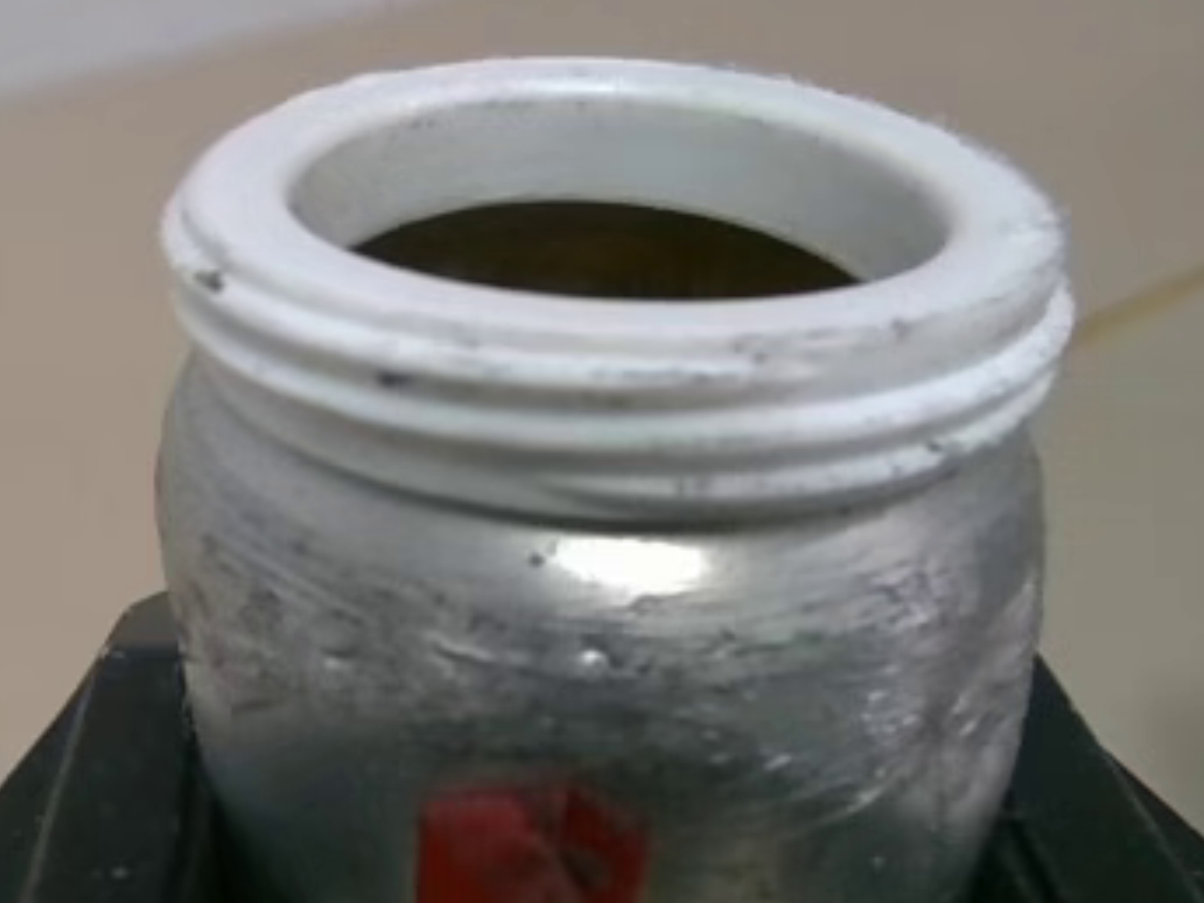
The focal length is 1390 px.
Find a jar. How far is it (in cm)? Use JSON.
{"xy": [603, 607], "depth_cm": 5.4}
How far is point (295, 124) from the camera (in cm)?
6.8
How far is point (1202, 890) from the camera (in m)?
0.06
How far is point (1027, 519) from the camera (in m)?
0.06
